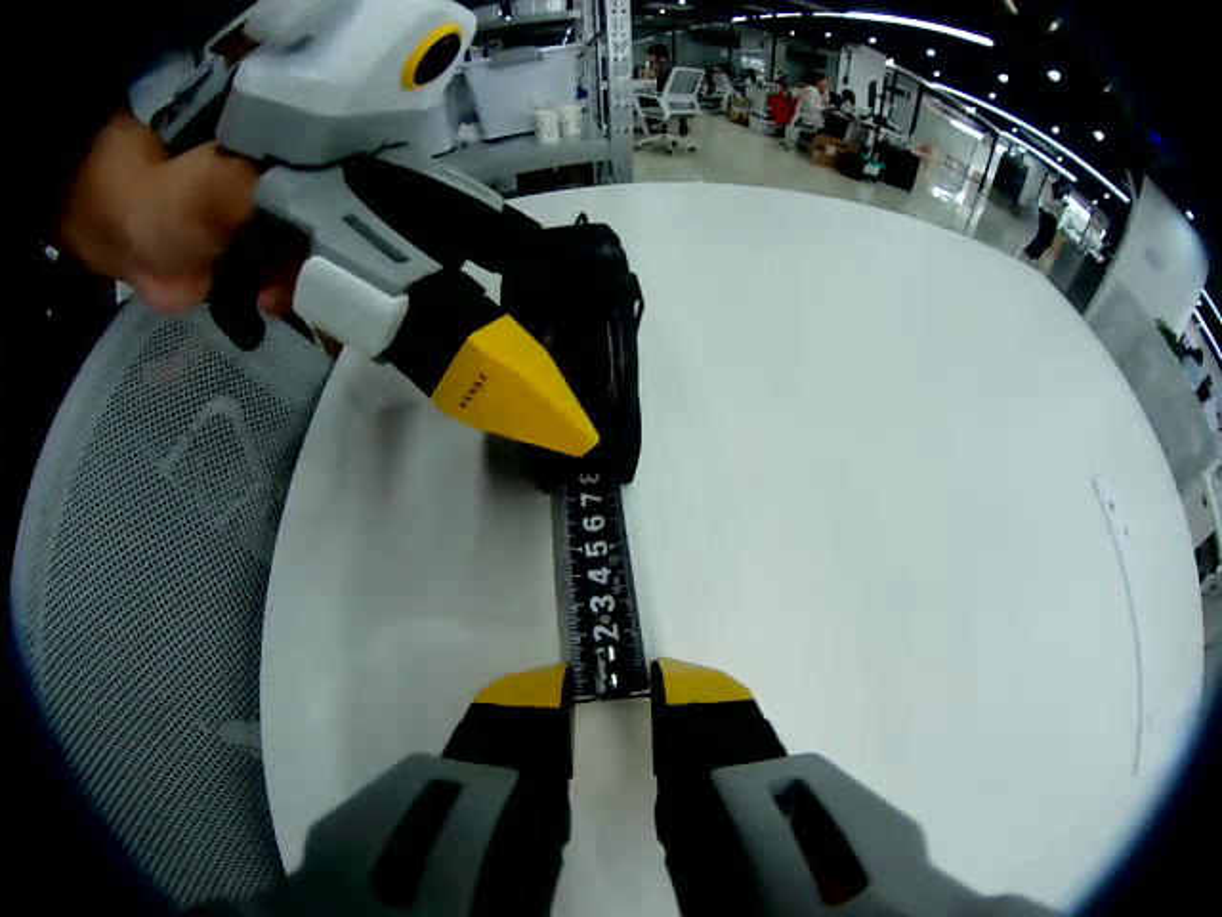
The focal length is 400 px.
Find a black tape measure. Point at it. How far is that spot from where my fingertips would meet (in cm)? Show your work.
Where the fingertips would meet: pixel (630, 657), depth ≈ 12.5 cm
Black tape measure: pixel (600, 621), depth ≈ 12.2 cm
Ahead = object depth - fingertip depth = 12.2 - 12.5 = -0.3 cm
Right of the fingertips ≈ -1.0 cm
Down from the fingertips ≈ -1.5 cm
Straight-line distance = √(ahead² + right² + down²) = √((-0.3)² + (-1.0)² + (-1.5)²) = 1.8 cm
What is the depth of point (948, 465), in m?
0.168
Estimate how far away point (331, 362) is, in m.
0.235
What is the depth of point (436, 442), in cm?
18.3
